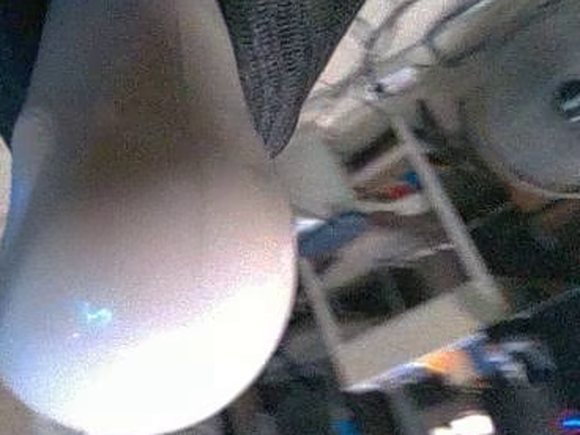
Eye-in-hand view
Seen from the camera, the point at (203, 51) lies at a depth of 5.7cm.
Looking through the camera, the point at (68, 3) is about 5.7cm away.
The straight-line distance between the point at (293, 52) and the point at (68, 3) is 2.2cm.
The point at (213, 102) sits 5.5cm from the camera.
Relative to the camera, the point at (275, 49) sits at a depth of 6.3cm.
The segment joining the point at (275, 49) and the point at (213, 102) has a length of 1.2cm.
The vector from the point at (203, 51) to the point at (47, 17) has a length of 1.6cm.
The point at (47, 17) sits 5.9cm from the camera.
